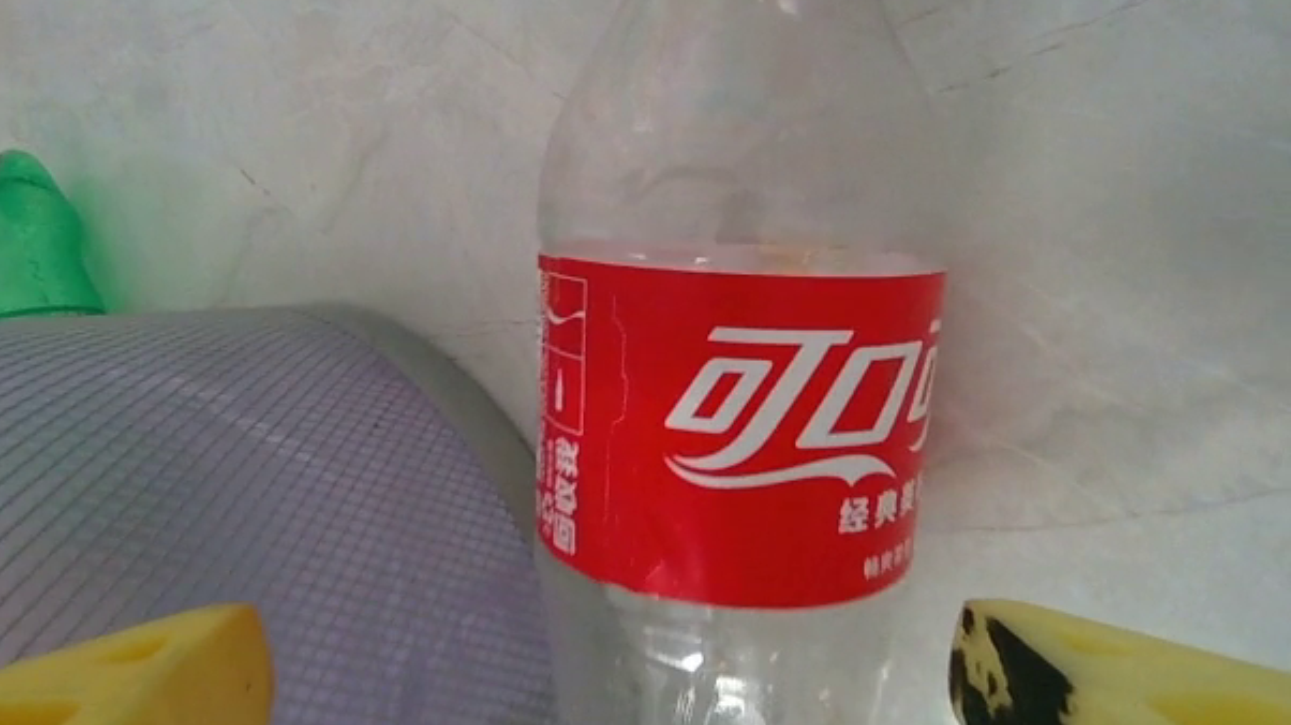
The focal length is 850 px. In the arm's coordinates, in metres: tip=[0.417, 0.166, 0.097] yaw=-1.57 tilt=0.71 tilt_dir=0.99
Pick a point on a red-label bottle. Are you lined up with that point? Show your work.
Red-label bottle: at (745, 434)
Going straight down, the gripper lands at: (715, 575)
Offset right in the picture ≈ 0.003 m
Offset up in the picture ≈ 0.020 m
Picture right, in the arm's axes = (cos(yaw), sin(yaw)) = (cos(-1.57), sin(-1.57)) = (0.001, -1.000)
Picture up, in the arm's axes = (-sin(yaw), cos(yaw)) = (1.000, 0.001)
Move = offset right × picture right + offset up × picture up = 0.003 × (0.001, -1.000) + 0.020 × (1.000, 0.001) = (0.020, -0.003) m
Goal = tip + move = (0.417, 0.166) + (0.020, -0.003) = (0.437, 0.163) m
Length of the move = √(0.020² + (-0.003)²) = 0.02022 m
Lined up (within 0.02 m)? 0.02022 ≥ 0.02, so no
